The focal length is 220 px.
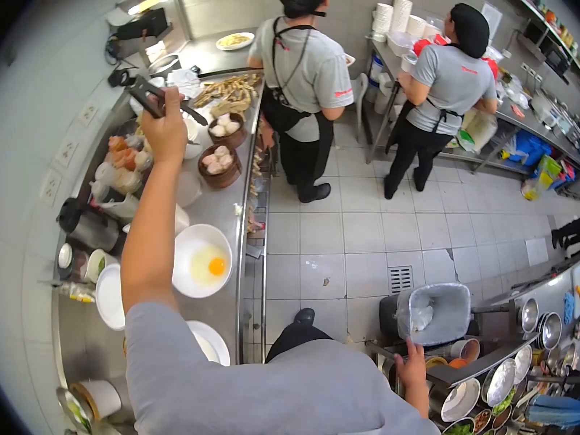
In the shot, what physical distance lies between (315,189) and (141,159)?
45.42 inches

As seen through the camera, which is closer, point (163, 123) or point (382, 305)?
point (163, 123)

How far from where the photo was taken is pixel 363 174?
1.723 meters

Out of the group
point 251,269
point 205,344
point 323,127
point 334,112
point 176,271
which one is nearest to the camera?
point 205,344

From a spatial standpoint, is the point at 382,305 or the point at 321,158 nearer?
the point at 321,158

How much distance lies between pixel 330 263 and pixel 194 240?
108.9cm

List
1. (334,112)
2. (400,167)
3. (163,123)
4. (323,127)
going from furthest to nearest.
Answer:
(400,167) → (323,127) → (334,112) → (163,123)

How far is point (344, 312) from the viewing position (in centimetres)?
136.5

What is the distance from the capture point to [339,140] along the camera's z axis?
6.196ft

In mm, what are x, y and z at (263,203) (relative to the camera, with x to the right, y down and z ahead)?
(-161, -81, 1331)

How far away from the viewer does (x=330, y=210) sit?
1.620 metres

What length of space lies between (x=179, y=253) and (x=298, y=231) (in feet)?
3.551

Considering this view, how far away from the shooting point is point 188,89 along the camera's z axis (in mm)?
877

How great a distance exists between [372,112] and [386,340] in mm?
1802

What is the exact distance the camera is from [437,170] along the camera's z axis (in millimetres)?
1720

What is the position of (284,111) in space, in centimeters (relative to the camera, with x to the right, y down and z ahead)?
(-2.7, -45.7, 89.0)

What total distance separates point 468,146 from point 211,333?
230.7 cm

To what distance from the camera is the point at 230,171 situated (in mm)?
646

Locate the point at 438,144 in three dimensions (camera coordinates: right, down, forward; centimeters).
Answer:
(83.5, -42.4, 101.7)

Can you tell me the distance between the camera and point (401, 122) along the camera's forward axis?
1.005 metres

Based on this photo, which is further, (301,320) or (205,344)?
(301,320)

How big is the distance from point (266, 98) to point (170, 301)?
0.954m

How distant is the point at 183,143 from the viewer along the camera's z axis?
1.024 ft
